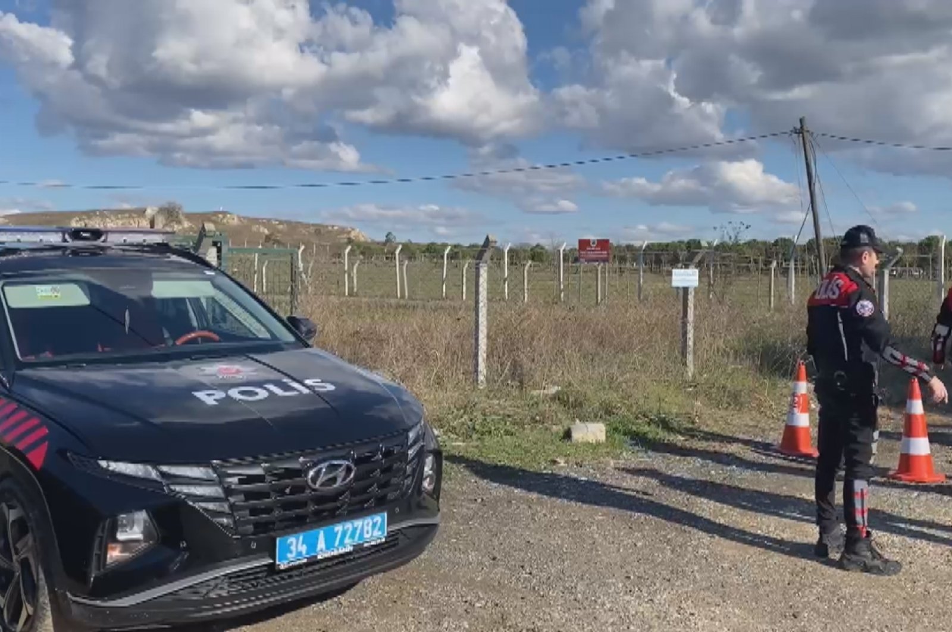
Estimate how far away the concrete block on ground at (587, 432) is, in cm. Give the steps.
Edges: (567, 431), (606, 433)
Actual size ≈ 33.7 cm
Size in pixels = √((606 - 567)² + (433 - 431)²) = 39 px
Focal length ≈ 940 px
Distance = focal length × actual size / size in pixels = 940 × 33.7 / 39 = 812.3 cm
